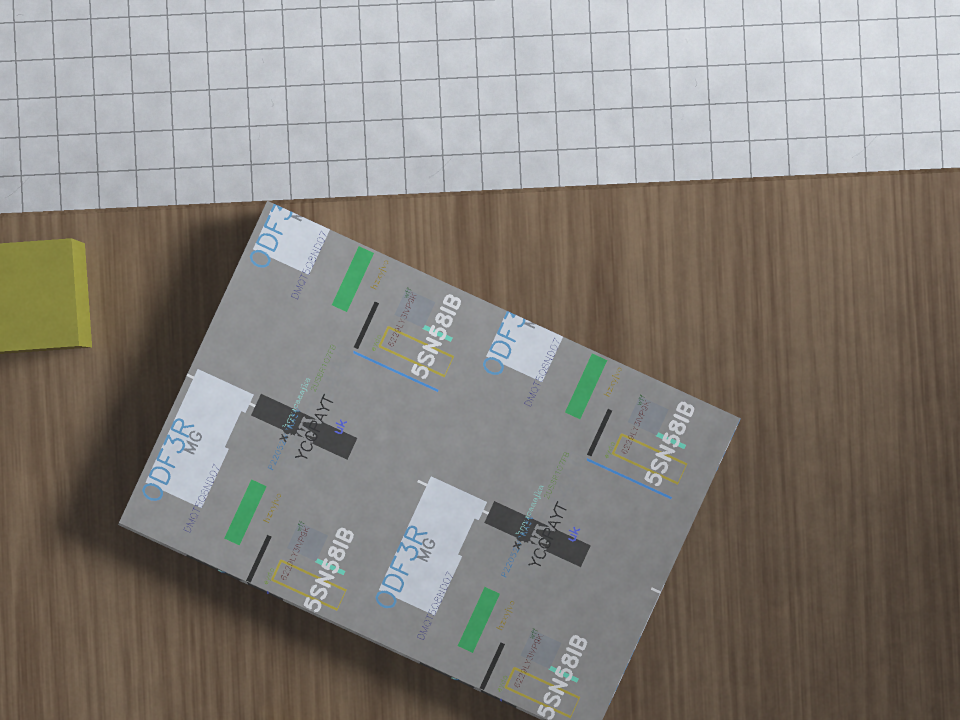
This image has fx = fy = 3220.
In this photo, of pixel column 70, row 145 and the book at column 428, row 470, the one closer to the camera is the book at column 428, row 470.
The estimated depth of pixel column 11, row 259 from the camera is 1.25 m.
As the crow flies, pixel column 70, row 145 to the book at column 428, row 470 is 0.73 m.
Looking through the camera, pixel column 615, row 430 is about 1.26 m away.
The distance of pixel column 380, row 405 from pixel column 878, row 357 is about 0.20 m.
The Euclidean distance from pixel column 11, row 259 to pixel column 381, row 563 measures 0.19 m.
The distance from the camera to pixel column 381, row 563 is 1.26 m.
